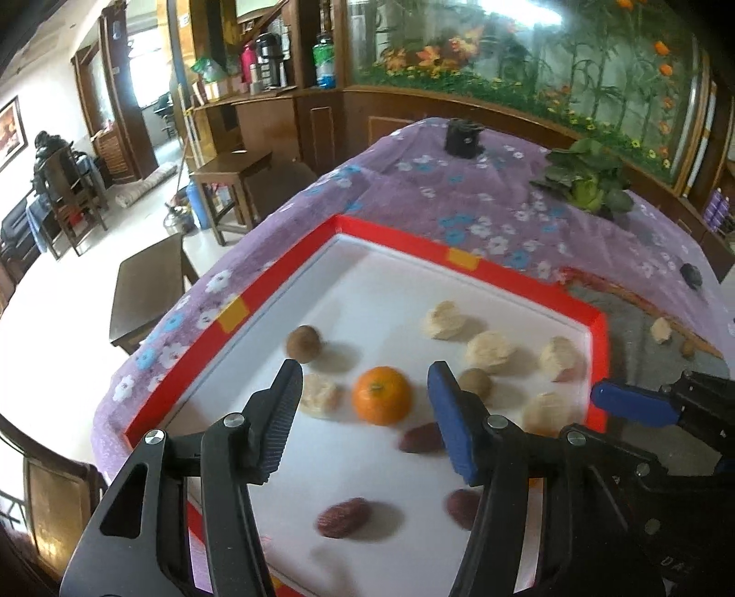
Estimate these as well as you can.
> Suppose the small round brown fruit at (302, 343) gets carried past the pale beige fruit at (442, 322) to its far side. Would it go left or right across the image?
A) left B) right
B)
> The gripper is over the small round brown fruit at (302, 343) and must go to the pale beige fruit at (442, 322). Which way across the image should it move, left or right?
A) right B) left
A)
